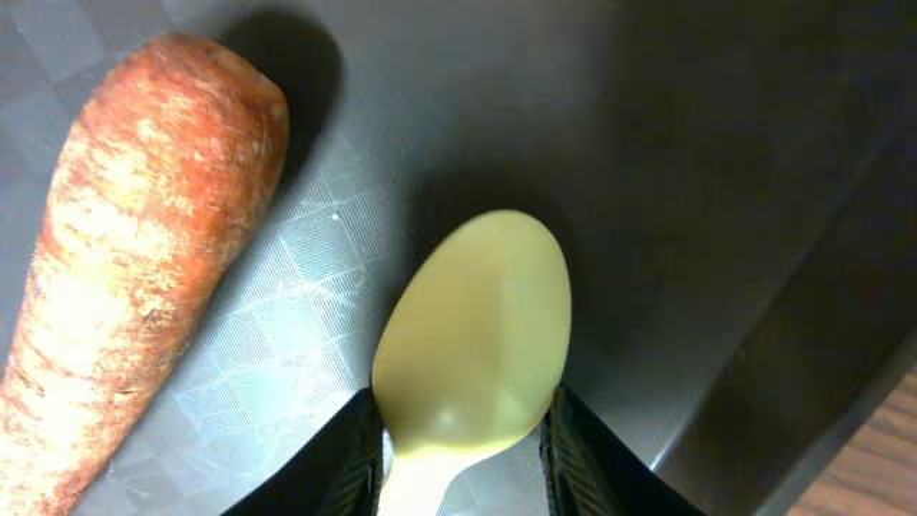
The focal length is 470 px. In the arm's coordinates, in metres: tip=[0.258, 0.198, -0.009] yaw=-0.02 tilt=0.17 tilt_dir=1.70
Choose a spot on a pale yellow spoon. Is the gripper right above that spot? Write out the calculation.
Pale yellow spoon: at (473, 330)
Going straight down, the gripper lands at: (453, 426)
Gap right in the image ≈ 0.003 m
Gap up in the image ≈ 0.025 m
Image right, in the arm's axes = (cos(yaw), sin(yaw)) = (cos(-0.02), sin(-0.02)) = (1.000, -0.020)
Image up, in the arm's axes = (-sin(yaw), cos(yaw)) = (0.020, 1.000)
Move = gap right × image right + gap up × image up = 0.003 × (1.000, -0.020) + 0.025 × (0.020, 1.000) = (0.004, 0.025) m
Target = tip + move = (0.258, 0.198) + (0.004, 0.025) = (0.262, 0.223) m
Length of the move = √(0.004² + 0.025²) = 0.025 m
Lined up (within 0.02 m)? 0.025 ≥ 0.02, so no
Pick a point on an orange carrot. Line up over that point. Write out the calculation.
Orange carrot: at (129, 245)
Going straight down, the gripper lands at: (453, 426)
Gap right in the image ≈ -0.042 m
Gap up in the image ≈ 0.044 m
Image right, in the arm's axes = (cos(yaw), sin(yaw)) = (cos(-0.02), sin(-0.02)) = (1.000, -0.020)
Image up, in the arm's axes = (-sin(yaw), cos(yaw)) = (0.020, 1.000)
Move = gap right × image right + gap up × image up = -0.042 × (1.000, -0.020) + 0.044 × (0.020, 1.000) = (-0.041, 0.045) m
Target = tip + move = (0.258, 0.198) + (-0.041, 0.045) = (0.217, 0.243) m
Length of the move = √((-0.041)² + 0.045²) = 0.061 m
Lined up before moving (within 0.02 m)? 0.061 ≥ 0.02, so no
